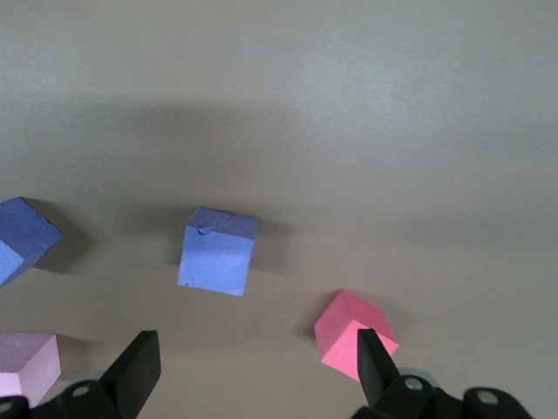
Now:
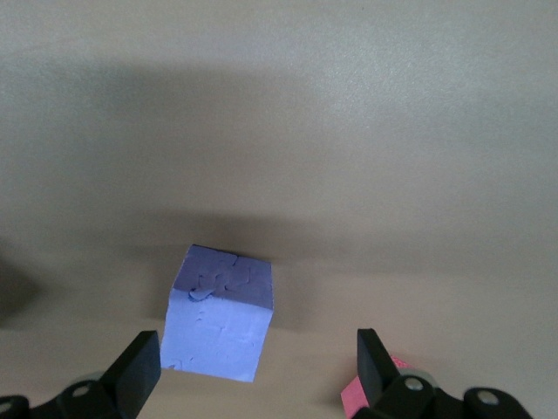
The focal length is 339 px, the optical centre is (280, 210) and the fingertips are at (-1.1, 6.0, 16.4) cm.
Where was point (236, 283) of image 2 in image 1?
[230, 226]
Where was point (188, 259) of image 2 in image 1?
[197, 214]
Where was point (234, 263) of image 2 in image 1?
[229, 217]
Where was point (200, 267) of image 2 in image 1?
[205, 218]
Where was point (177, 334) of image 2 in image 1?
[190, 259]
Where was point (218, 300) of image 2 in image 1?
[217, 233]
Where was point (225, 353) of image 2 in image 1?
[222, 274]
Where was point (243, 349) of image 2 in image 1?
[235, 270]
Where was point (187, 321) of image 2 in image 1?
[197, 249]
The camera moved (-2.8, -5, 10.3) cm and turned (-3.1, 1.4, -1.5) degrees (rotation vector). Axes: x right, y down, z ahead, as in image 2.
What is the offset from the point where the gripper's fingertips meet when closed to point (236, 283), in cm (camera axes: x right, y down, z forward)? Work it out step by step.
Same point in image 1: (230, 226)
Lens distortion: small
With the camera's turn undone = (230, 226) rotated by (3.1, -1.4, 1.5) degrees = (221, 206)
Shift in y = 206 - 283 = -77 px
Pixels from centre = 206 - 210 = -4 px
Depth = (focal length × move down - pixels from centre × move ahead) / shift = (339 × (-5) - (-4) × 10.3) / (-77) = (-1695 - (-41.2)) / (-77) = -1653.8 / (-77) = 21.5 cm
Right of the camera = (x - centre x) × depth / focal length = (236 - 280) × 21.5 / 339 = -2.8 cm
Down from the camera = (y - centre y) × depth / focal length = (283 - 210) × 21.5 / 339 = 4.6 cm
Offset = (right, down, depth) - fingertips = (-2.8, 4.6, 21.5) - (-1.1, 6.0, 16.4) = (-1.7, -1.4, 5.1) cm
Between the fingers? no
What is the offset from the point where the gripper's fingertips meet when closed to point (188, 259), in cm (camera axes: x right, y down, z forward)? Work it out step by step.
Same point in image 1: (197, 214)
Lens distortion: small
With the camera's turn undone = (197, 214) rotated by (3.1, -1.4, 1.5) degrees = (188, 193)
Shift in y = 193 - 259 = -66 px
Pixels from centre = 193 - 210 = -17 px
Depth = (focal length × move down - pixels from centre × move ahead) / shift = (339 × (-5) - (-17) × 10.3) / (-66) = (-1695 - (-175.1)) / (-66) = -1519.9 / (-66) = 23.0 cm
Right of the camera = (x - centre x) × depth / focal length = (188 - 280) × 23.0 / 339 = -6.2 cm
Down from the camera = (y - centre y) × depth / focal length = (259 - 210) × 23.0 / 339 = 3.3 cm
Offset = (right, down, depth) - fingertips = (-6.2, 3.3, 23.0) - (-1.1, 6.0, 16.4) = (-5.1, -2.7, 6.6) cm
Between the fingers? no
